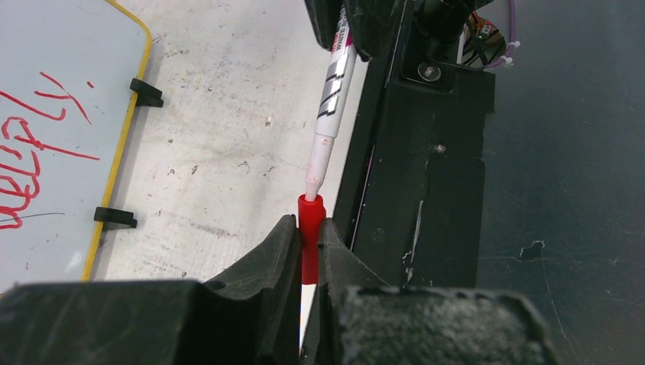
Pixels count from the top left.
the point at (95, 201) camera depth = 0.301 meters
est. distance the red cap at (310, 209) to the point at (416, 275) = 0.237 meters
camera range to the red cap at (310, 209) = 0.138 meters
closer: the point at (303, 40) or the point at (249, 223) = the point at (249, 223)
est. distance the point at (179, 148) to the point at (586, 39) = 0.574 meters
spatial distance the point at (95, 201) to the point at (600, 192) = 0.550 meters
the point at (303, 40) ↔ the point at (249, 223) distance = 0.247 meters
the point at (586, 39) depth beyond the point at (416, 275) = 0.133 meters
